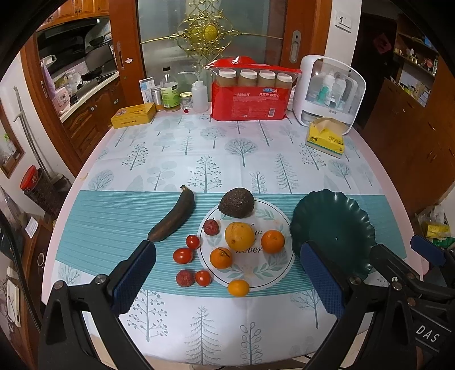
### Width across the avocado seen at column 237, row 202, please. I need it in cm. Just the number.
6

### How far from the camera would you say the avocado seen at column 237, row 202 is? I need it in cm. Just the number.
33

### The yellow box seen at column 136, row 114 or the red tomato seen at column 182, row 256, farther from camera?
yellow box

